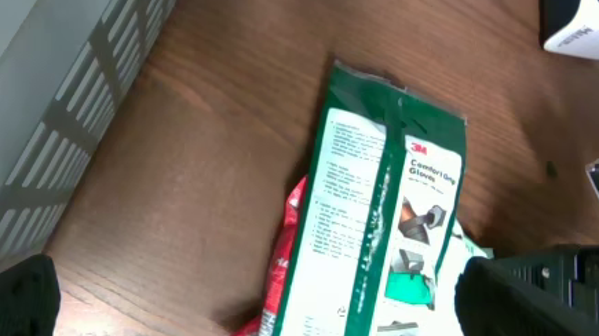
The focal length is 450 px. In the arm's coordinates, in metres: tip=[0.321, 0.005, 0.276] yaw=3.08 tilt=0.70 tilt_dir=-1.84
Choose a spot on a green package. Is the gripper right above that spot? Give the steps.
Green package: pixel (355, 322)
Going straight down, the gripper lands at: (190, 239)
Gap right in the picture ≈ 0.122 m
Gap up in the picture ≈ -0.059 m
Picture right, in the arm's axes = (cos(yaw), sin(yaw)) = (cos(3.08), sin(3.08)) = (-0.998, 0.062)
Picture up, in the arm's axes = (-sin(yaw), cos(yaw)) = (-0.062, -0.998)
Move = gap right * picture right + gap up * picture up = 0.122 * (-0.998, 0.062) + (-0.059) * (-0.062, -0.998) = (-0.118, 0.066) m
New position = tip + move = (0.321, 0.005) + (-0.118, 0.066) = (0.203, 0.071) m
Distance to move = sqrt((-0.118)^2 + 0.066^2) = 0.135 m
Lined up (within 0.02 m)? 0.135 >= 0.02, so no
